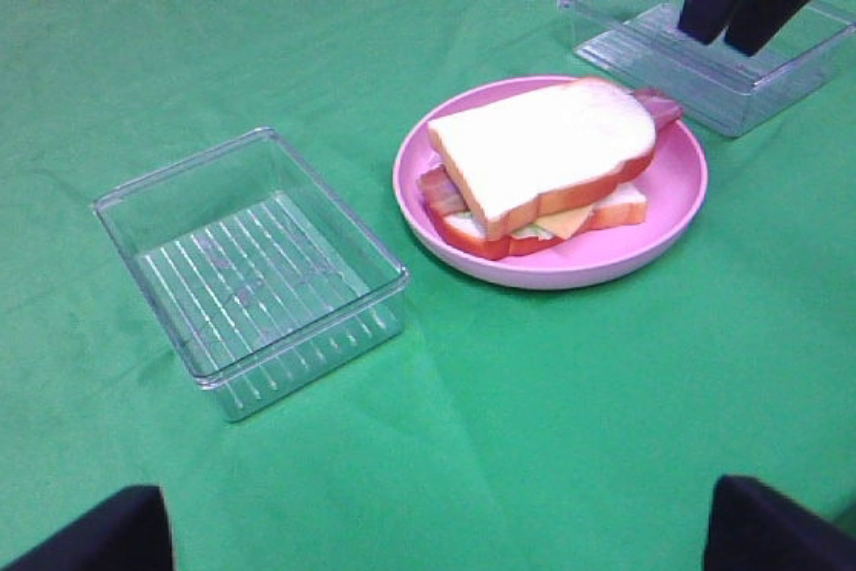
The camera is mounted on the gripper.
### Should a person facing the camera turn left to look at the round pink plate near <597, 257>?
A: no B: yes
B

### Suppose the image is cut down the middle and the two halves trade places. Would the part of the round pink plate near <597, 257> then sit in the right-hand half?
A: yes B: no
B

